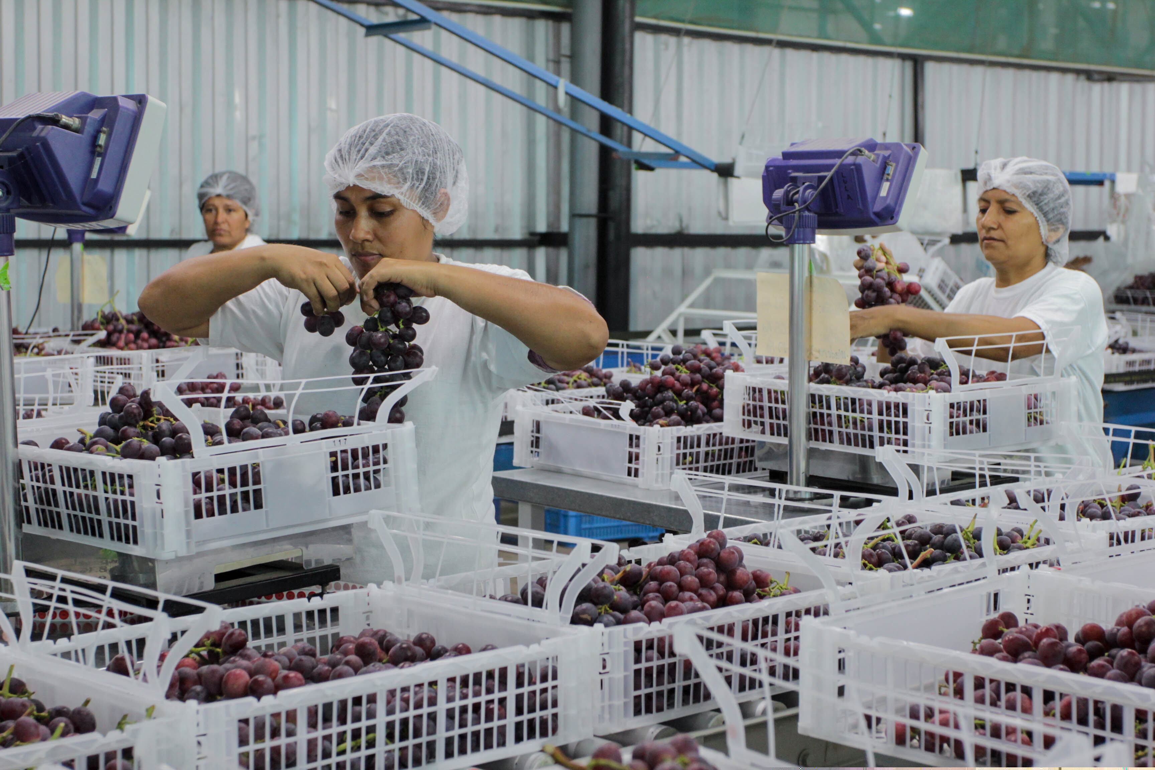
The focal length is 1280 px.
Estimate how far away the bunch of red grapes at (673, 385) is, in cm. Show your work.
Edges: (605, 386), (723, 386)
Physical size ≈ 27.6 cm
Size in pixels = 723 − 605 = 118 px
Depth = focal length × physical size ÷ size in pixels = 1280 × 27.6 ÷ 118 = 299.4 cm
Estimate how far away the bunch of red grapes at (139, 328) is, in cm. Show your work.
Edges: (96, 344), (196, 344)
Physical size ≈ 34.2 cm
Size in pixels = 196 − 96 = 100 px
Depth = focal length × physical size ÷ size in pixels = 1280 × 34.2 ÷ 100 = 437.8 cm
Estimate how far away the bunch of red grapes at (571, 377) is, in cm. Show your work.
Edges: (539, 383), (612, 376)
Physical size ≈ 20.5 cm
Size in pixels = √((612 − 539)² + (383 − 376)²) = 73 px
Depth = focal length × physical size ÷ size in pixels = 1280 × 20.5 ÷ 73 = 359.5 cm
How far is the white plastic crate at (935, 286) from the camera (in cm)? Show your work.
Edges: (945, 261), (913, 305)
Physical size ≈ 25.4 cm
Size in pixels = √((945 − 913)² + (305 − 261)²) = 54 px
Depth = focal length × physical size ÷ size in pixels = 1280 × 25.4 ÷ 54 = 602.1 cm
